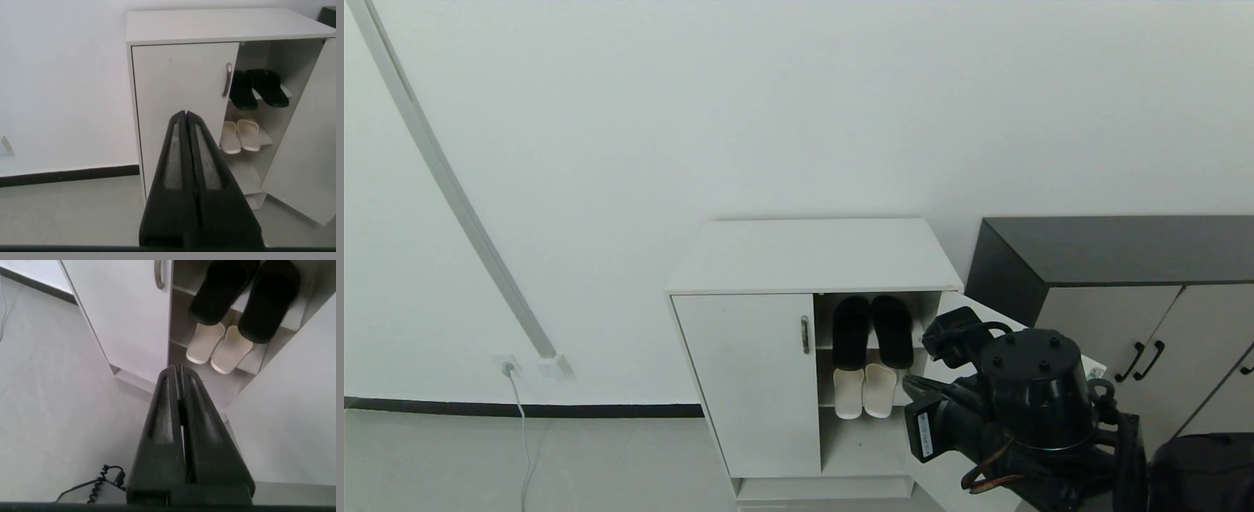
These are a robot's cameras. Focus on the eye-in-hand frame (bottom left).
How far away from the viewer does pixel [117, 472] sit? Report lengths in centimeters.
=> About 86.1 centimeters.
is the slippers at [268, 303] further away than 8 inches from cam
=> Yep.
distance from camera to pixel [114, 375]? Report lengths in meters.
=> About 0.960 meters.
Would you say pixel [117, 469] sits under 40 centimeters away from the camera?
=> Nope.
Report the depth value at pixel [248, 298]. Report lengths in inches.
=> About 18.4 inches.
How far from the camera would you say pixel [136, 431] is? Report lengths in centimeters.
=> About 89.2 centimeters.
